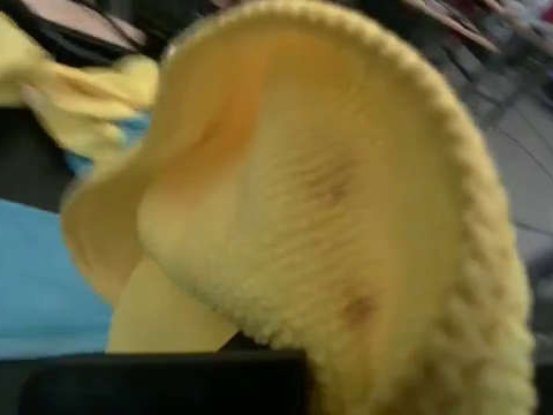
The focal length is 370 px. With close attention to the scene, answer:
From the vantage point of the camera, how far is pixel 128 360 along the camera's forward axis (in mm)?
35

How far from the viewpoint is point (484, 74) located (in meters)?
3.482

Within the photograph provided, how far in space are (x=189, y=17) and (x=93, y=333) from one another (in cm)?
40.8

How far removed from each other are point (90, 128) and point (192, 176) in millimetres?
369

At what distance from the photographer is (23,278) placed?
1.051 ft

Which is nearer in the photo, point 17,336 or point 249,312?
point 249,312

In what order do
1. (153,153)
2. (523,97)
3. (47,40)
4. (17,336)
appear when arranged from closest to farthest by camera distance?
(153,153)
(17,336)
(47,40)
(523,97)

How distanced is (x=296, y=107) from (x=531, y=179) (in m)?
4.049

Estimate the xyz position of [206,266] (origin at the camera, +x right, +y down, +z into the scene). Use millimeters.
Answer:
(-17, 14, 89)

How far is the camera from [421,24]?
3397 mm

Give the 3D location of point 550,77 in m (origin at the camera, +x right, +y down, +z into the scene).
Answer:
(2.600, -1.230, 3.504)

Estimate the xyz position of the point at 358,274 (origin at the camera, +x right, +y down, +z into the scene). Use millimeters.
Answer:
(15, 12, 68)

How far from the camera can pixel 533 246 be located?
9.001 feet

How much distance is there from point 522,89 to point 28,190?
4395 millimetres

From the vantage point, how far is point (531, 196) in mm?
3174

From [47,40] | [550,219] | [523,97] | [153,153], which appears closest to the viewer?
[153,153]

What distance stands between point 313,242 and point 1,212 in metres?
0.370

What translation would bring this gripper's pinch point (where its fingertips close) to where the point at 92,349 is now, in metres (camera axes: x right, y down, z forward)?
(-0.166, 0.101, 0.205)

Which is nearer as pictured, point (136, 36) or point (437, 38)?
point (136, 36)

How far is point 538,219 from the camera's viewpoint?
2.980 m

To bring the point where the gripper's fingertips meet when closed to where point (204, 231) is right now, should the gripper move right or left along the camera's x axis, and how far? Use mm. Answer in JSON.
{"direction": "left", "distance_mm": 29}

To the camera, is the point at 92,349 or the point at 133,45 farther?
the point at 133,45

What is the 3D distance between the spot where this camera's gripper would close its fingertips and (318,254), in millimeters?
38

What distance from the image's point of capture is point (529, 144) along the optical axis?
3.699m

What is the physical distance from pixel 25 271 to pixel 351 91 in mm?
350

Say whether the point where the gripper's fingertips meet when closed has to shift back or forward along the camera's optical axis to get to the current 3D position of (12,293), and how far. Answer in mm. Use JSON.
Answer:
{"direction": "forward", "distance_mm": 201}

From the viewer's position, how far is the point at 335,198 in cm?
7.4
